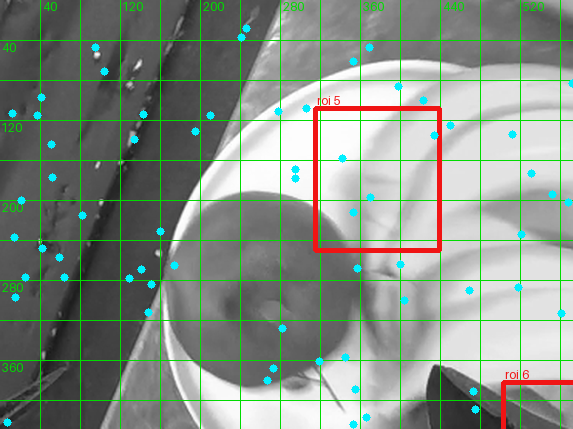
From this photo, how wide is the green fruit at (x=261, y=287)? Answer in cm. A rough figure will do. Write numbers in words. seven centimetres
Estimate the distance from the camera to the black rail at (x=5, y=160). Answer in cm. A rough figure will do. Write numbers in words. twenty-four centimetres
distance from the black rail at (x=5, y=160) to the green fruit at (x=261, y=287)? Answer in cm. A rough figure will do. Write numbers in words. twelve centimetres
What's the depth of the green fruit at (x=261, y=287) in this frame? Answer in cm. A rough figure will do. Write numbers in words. twenty-one centimetres
